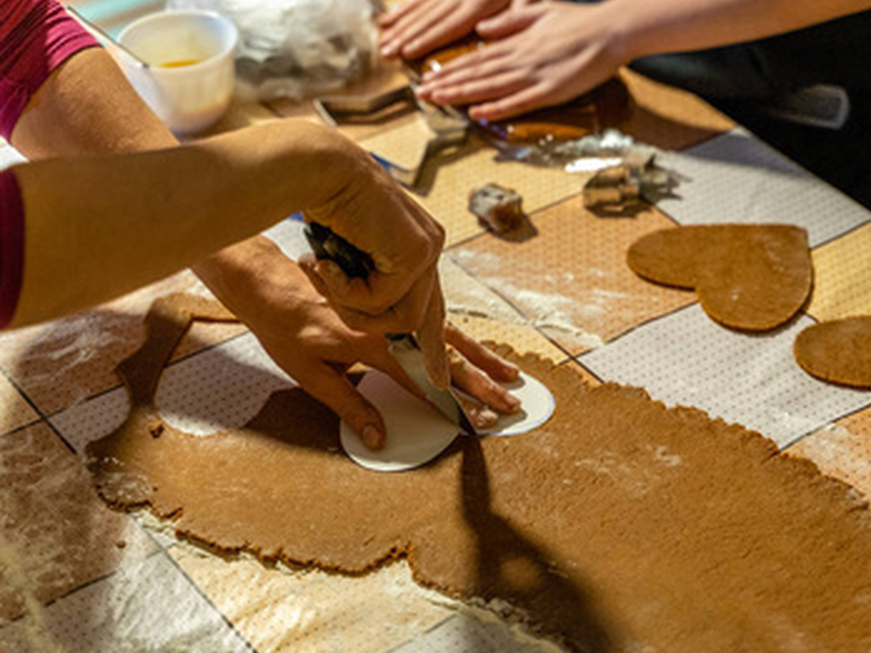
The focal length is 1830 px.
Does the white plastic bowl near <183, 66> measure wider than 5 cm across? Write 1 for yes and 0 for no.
1

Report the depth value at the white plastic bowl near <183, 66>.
134 cm

